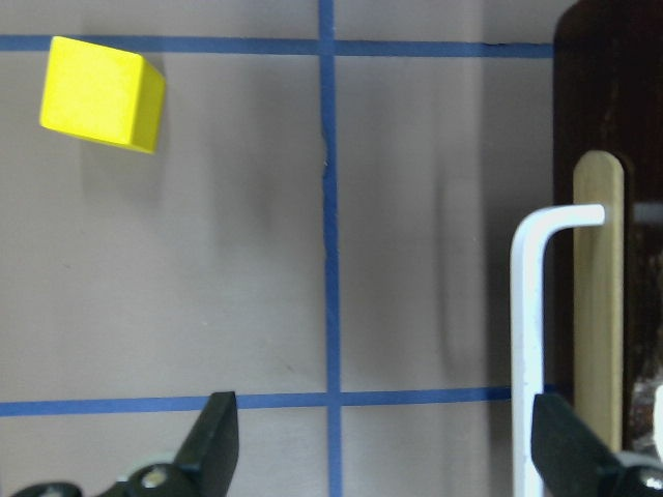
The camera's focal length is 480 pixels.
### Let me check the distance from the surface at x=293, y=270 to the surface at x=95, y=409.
16.2 centimeters

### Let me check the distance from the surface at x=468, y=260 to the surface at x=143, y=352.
23.1 centimeters

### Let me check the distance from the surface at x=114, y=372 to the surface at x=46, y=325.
5.3 centimeters

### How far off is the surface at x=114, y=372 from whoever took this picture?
32.2 centimeters

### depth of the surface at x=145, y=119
28.6 centimeters

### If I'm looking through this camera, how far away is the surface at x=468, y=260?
33.7 centimeters

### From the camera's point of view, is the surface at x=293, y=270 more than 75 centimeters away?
no

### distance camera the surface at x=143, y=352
32.3 centimeters

